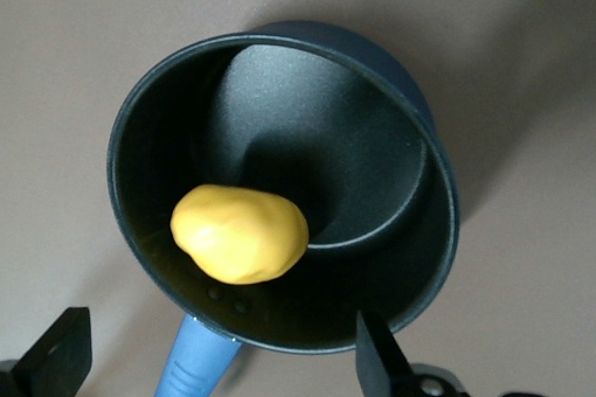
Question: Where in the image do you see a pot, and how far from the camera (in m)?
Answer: (331, 136), 0.27 m

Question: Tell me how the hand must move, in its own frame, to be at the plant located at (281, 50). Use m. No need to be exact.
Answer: Plant not found

